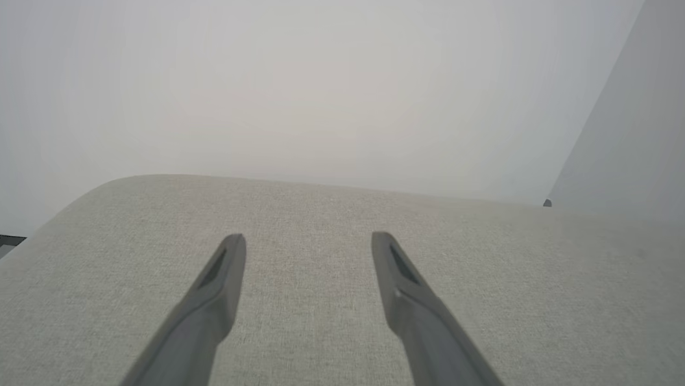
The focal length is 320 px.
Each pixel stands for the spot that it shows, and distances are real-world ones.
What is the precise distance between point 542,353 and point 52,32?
0.91m

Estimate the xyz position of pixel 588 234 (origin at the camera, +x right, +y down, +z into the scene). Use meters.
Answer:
(0.318, 0.054, 0.435)

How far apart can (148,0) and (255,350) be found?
637 mm

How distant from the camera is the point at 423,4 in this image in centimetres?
57.6

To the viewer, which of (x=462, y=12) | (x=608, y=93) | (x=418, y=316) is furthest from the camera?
(x=608, y=93)

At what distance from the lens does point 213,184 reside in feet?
1.48

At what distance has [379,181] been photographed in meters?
0.74

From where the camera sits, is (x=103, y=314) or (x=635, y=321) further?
(x=635, y=321)

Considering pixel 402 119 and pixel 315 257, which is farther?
pixel 402 119

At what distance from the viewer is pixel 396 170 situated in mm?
733

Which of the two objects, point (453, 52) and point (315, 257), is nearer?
point (315, 257)

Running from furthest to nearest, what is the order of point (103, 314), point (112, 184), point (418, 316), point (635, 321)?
point (112, 184) > point (635, 321) > point (103, 314) > point (418, 316)

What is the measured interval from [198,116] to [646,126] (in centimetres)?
100.4

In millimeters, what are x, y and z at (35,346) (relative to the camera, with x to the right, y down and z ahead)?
(-223, 112, 204)

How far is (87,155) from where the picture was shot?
68.4 centimetres

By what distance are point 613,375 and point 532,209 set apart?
0.881 ft

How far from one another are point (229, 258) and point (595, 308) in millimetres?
355

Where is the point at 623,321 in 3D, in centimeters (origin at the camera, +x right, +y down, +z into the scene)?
(25.2, 11.5, 29.9)

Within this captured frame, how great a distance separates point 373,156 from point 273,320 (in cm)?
51.1

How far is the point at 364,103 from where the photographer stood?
0.66 metres

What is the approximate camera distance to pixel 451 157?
2.386 ft

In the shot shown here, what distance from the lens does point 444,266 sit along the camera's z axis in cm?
33.0

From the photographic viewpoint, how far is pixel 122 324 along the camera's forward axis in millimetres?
230
